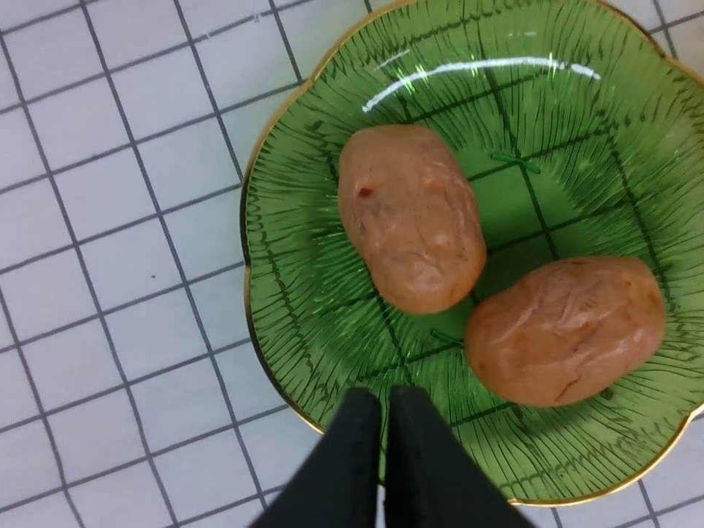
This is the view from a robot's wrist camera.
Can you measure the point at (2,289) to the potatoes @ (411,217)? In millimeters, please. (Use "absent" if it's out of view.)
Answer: Straight line: 230 mm.
